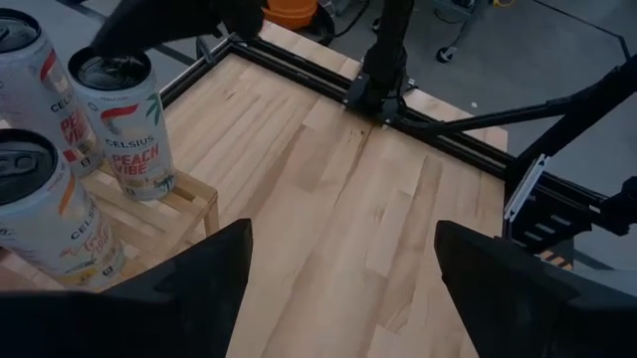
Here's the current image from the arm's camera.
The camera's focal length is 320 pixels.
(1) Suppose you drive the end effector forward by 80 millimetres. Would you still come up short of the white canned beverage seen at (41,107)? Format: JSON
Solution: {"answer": true}
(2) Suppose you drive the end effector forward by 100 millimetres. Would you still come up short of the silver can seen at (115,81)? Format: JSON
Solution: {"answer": true}
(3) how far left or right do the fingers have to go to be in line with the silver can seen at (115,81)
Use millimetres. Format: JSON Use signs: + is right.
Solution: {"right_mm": -160}
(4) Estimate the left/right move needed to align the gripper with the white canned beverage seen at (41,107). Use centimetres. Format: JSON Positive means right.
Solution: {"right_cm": -24.0}
